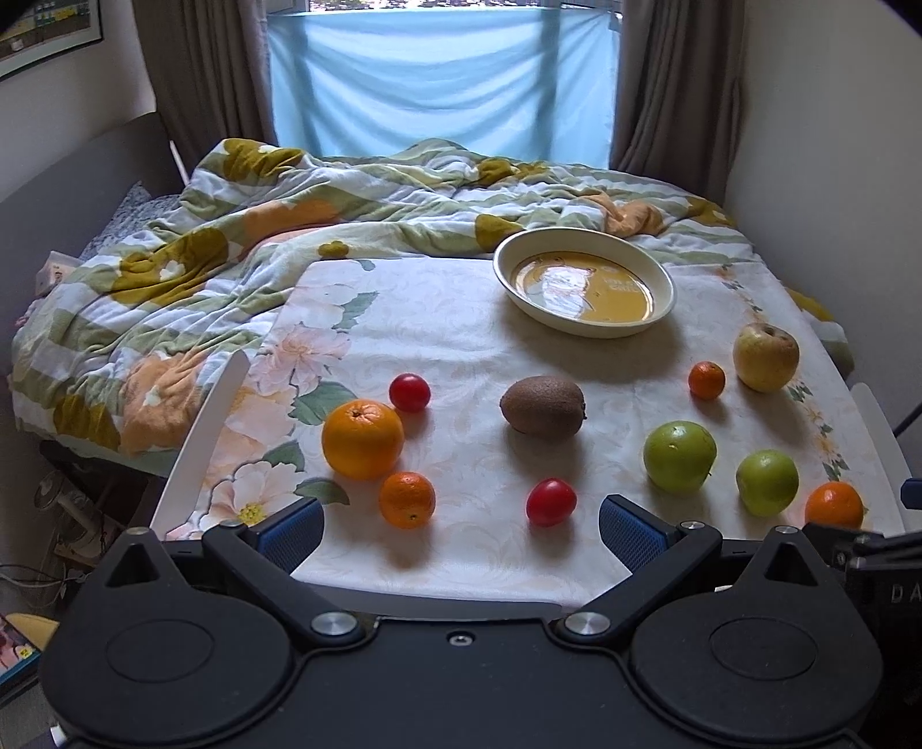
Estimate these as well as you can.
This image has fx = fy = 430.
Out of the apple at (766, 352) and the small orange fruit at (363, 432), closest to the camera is the small orange fruit.
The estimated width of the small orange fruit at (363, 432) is 0.055 m.
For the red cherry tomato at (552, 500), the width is 0.033 m.
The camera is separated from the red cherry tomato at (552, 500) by 0.261 m.
